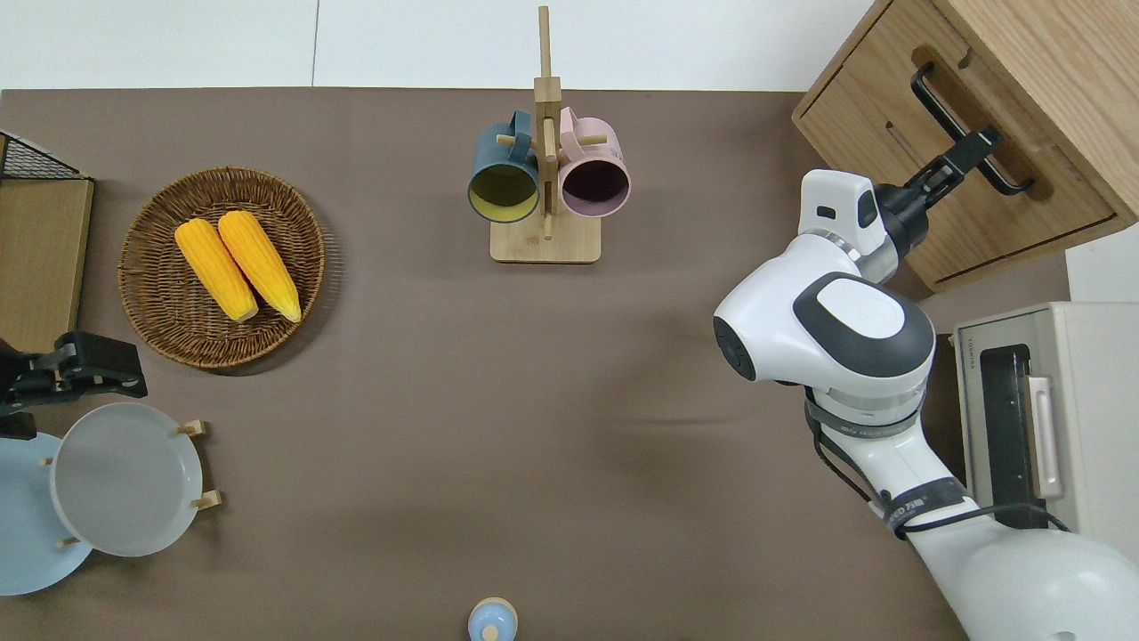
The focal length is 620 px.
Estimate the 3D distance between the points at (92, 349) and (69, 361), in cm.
1.8
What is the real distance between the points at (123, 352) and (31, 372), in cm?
6.0
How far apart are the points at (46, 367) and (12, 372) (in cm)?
2.2
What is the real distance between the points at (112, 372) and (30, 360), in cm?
4.7
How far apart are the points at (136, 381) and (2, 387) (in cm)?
10.5
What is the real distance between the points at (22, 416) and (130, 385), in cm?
9.6
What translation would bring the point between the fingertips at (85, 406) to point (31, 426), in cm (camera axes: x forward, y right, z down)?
-0.8, -3.8, 1.6
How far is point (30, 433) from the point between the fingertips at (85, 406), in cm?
4.3
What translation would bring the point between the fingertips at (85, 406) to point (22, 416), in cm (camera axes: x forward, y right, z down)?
-1.3, -4.1, 0.6
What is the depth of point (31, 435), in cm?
50.6
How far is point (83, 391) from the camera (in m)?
0.458
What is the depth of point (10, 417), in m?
0.492
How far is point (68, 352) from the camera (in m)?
0.427
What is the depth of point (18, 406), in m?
0.430
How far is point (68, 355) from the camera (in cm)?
42.7
